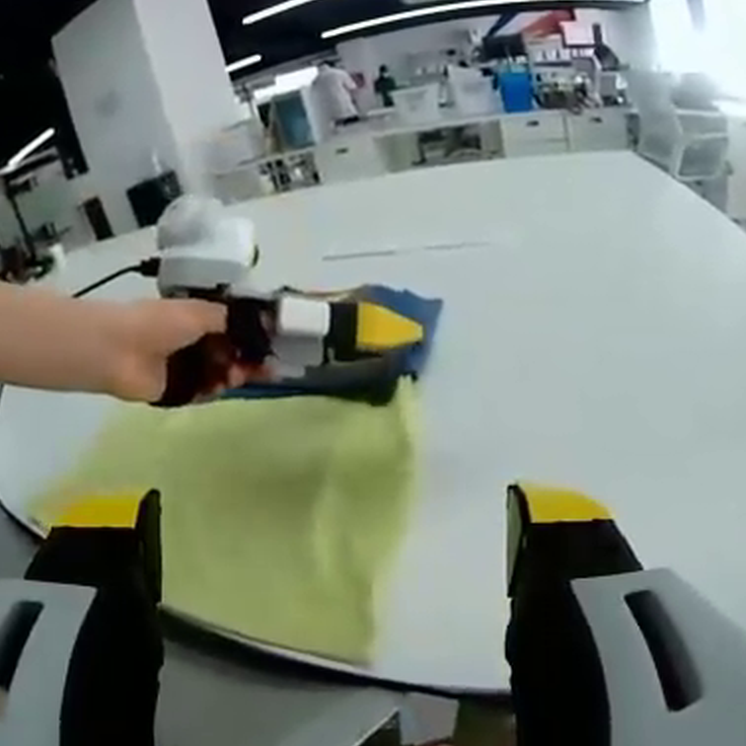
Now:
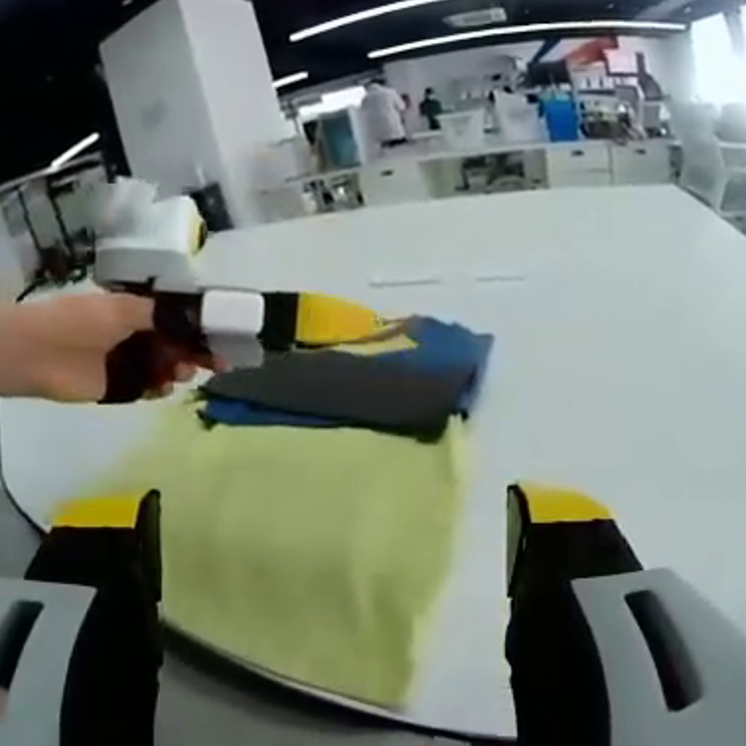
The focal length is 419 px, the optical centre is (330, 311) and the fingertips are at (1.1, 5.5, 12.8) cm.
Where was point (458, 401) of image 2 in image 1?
[408, 363]
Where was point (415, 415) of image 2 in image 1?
[365, 379]
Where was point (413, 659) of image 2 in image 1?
[375, 617]
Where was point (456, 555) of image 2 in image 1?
[411, 514]
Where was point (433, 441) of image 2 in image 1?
[383, 403]
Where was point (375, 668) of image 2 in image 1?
[340, 626]
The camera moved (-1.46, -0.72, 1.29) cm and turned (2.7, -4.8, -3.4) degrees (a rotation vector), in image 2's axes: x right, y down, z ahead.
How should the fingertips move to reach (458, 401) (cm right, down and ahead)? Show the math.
Same point in image 1: (408, 363)
Lens distortion: too large to triangulate
Depth ≈ 35.5 cm
Right of the camera ≈ 11.4 cm
Down from the camera ≈ 8.0 cm
From the fingertips = (right, down, depth) - fingertips = (11.4, 8.0, 35.5) - (1.1, 5.5, 12.8) = (10.3, 2.5, 22.7) cm
Between the fingers? no
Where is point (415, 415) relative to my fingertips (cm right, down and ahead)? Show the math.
Same point in image 1: (365, 379)
Lens distortion: too large to triangulate
Depth ≈ 36.4 cm
Right of the camera ≈ 7.6 cm
Down from the camera ≈ 9.4 cm
From the fingertips = (right, down, depth) - fingertips = (7.6, 9.4, 36.4) - (1.1, 5.5, 12.8) = (6.5, 3.9, 23.6) cm
Between the fingers? no
